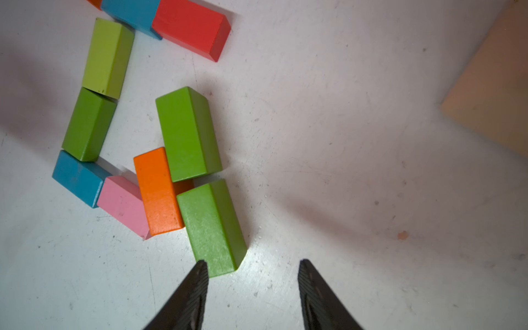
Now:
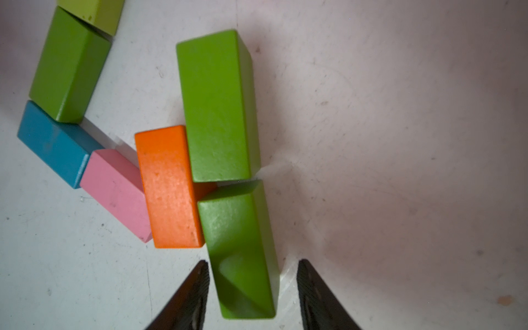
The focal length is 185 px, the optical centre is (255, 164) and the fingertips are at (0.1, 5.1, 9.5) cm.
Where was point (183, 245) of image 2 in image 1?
[169, 229]
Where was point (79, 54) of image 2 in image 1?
[96, 114]
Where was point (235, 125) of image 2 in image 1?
[194, 141]
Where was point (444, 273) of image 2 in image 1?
[358, 223]
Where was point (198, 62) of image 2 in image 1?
[169, 108]
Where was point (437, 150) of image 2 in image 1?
[331, 137]
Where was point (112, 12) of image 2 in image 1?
[117, 85]
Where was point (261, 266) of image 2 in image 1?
[222, 234]
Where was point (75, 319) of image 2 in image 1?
[92, 327]
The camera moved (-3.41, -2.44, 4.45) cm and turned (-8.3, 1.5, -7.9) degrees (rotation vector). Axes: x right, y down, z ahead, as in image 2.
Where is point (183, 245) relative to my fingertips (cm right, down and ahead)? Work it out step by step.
Same point in image 1: (169, 229)
Lens distortion: small
Corrected for the turn = (169, 229) rotated by (8.3, -1.5, 7.9) degrees = (160, 189)
Disparity in y = 189 - 245 = -56 px
Pixels from centre = 189 - 164 = 25 px
Depth = (focal length * move down - pixels from centre * move ahead) / disparity = (185 * (-2.44) - 25 * 4.45) / (-56) = (-451.4 - 111.25) / (-56) = -562.65 / (-56) = 10.0 cm
Right of the camera ~ -3.9 cm
Down from the camera ~ 4.1 cm
From the fingertips = (right, down, depth) - fingertips = (-3.9, 4.1, 10.0) - (0.1, 5.1, 9.5) = (-4.0, -1.0, 0.5) cm
Between the fingers? maybe
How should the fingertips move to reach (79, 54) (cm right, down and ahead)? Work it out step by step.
Same point in image 1: (96, 114)
Lens distortion: small
Corrected for the turn = (96, 114) rotated by (8.3, -1.5, 7.9) degrees = (88, 58)
Disparity in x = 88 - 79 = 9 px, too small to triangulate
Depth by eye ~ 11.3 cm
Right of the camera ~ -10.8 cm
Down from the camera ~ -6.3 cm
From the fingertips = (right, down, depth) - fingertips = (-10.8, -6.3, 11.3) - (0.1, 5.1, 9.5) = (-10.9, -11.4, 1.8) cm
Between the fingers? no
